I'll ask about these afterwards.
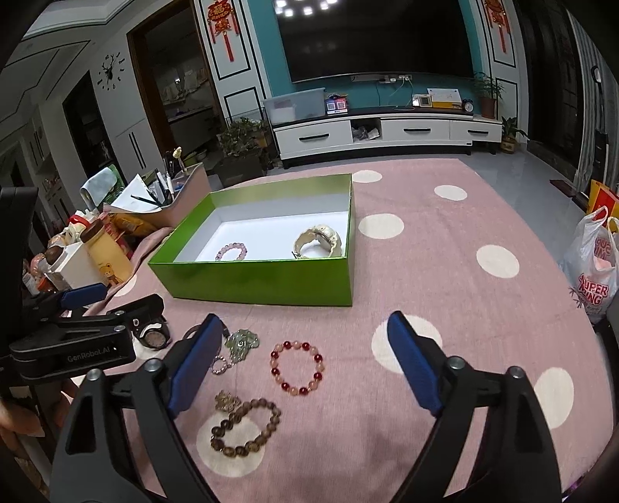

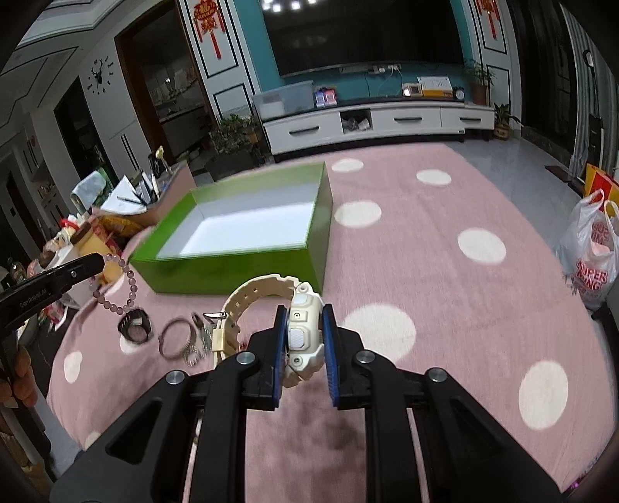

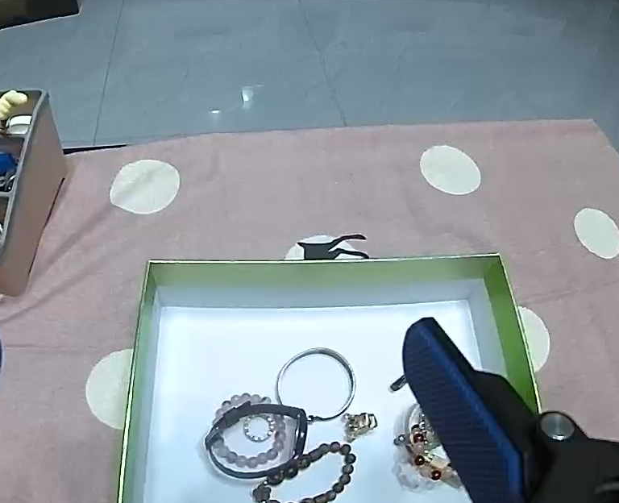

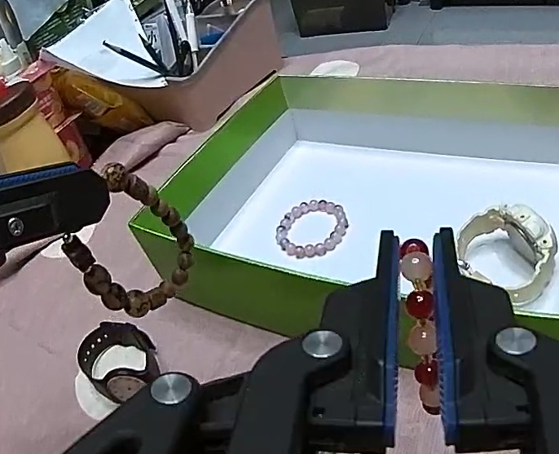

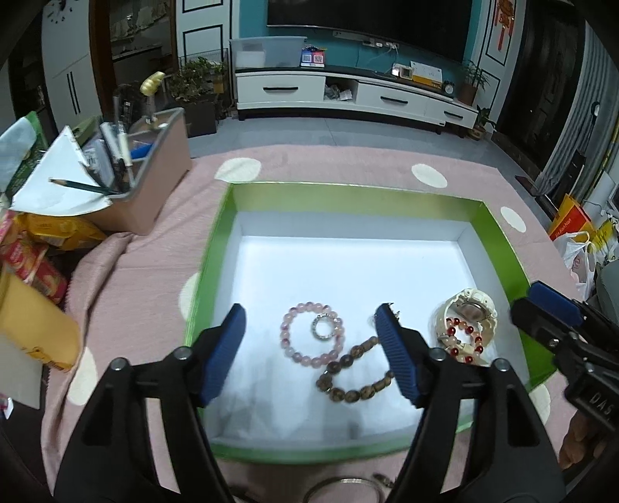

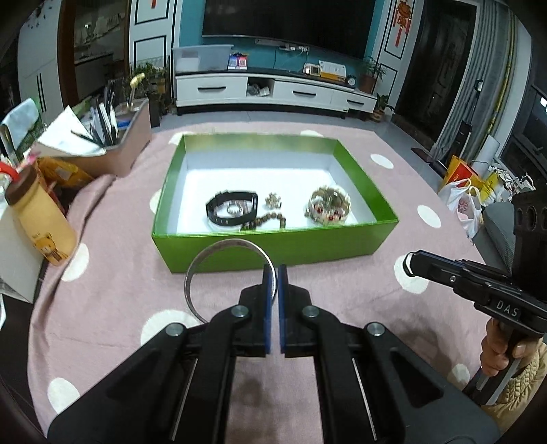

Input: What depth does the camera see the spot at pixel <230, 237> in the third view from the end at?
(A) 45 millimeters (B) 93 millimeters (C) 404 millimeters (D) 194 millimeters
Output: (C) 404 millimeters
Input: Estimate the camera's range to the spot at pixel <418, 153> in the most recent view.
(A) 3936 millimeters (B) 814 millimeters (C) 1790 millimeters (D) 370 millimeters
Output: (C) 1790 millimeters
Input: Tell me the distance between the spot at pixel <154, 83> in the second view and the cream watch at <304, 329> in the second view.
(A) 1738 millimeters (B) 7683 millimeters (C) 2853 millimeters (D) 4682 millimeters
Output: (D) 4682 millimeters
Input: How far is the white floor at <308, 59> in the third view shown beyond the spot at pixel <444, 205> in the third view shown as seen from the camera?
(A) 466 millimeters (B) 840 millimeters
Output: (B) 840 millimeters
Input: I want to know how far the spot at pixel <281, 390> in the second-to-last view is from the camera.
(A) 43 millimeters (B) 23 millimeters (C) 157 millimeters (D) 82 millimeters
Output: (C) 157 millimeters
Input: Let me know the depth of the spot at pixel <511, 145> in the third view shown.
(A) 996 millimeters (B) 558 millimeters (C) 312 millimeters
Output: (B) 558 millimeters
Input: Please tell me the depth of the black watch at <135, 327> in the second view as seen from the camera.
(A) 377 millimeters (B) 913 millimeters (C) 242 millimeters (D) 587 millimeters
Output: (C) 242 millimeters
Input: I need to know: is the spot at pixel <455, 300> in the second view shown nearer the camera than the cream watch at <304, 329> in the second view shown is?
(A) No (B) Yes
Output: (A) No
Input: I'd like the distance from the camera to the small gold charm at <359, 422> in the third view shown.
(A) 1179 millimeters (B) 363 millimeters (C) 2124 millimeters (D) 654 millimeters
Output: (B) 363 millimeters
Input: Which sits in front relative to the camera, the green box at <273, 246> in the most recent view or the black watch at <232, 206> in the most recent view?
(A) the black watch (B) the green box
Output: (B) the green box
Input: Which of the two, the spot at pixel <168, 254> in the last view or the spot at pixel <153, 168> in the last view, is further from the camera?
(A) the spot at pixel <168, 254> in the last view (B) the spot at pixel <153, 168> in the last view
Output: (B) the spot at pixel <153, 168> in the last view
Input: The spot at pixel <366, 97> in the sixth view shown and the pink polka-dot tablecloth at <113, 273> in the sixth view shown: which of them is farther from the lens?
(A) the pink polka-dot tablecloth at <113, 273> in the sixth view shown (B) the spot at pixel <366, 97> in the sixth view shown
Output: (B) the spot at pixel <366, 97> in the sixth view shown
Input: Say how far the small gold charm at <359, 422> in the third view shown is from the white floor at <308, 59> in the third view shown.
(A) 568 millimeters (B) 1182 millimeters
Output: (B) 1182 millimeters
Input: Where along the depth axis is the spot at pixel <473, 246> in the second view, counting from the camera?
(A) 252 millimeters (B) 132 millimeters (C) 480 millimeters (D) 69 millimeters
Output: (A) 252 millimeters
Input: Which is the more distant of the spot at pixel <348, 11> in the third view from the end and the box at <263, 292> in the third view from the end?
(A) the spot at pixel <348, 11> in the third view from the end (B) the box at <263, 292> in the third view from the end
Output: (A) the spot at pixel <348, 11> in the third view from the end
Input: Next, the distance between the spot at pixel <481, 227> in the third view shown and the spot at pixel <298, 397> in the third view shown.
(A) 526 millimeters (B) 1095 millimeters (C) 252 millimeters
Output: (C) 252 millimeters
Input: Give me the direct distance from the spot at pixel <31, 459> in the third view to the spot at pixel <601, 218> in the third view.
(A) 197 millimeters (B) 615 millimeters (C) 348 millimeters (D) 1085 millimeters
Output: (B) 615 millimeters
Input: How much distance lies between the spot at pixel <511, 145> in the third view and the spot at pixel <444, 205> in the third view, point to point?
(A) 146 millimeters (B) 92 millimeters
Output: (A) 146 millimeters
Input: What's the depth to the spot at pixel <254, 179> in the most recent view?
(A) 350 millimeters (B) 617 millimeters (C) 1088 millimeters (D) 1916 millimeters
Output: (A) 350 millimeters
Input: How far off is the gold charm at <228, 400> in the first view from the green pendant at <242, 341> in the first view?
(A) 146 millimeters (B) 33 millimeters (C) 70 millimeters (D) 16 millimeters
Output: (C) 70 millimeters
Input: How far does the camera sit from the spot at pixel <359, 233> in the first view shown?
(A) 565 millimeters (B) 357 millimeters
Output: (B) 357 millimeters
